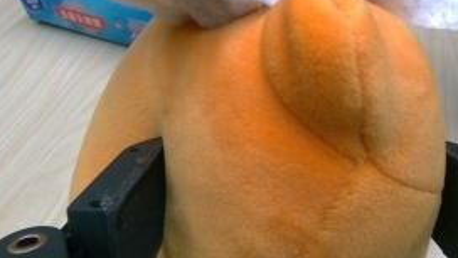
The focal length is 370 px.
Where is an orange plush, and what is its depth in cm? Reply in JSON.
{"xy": [285, 98], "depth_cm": 7.0}
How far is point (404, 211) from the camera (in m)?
0.07
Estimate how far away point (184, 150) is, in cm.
8.0
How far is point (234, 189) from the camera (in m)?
0.07
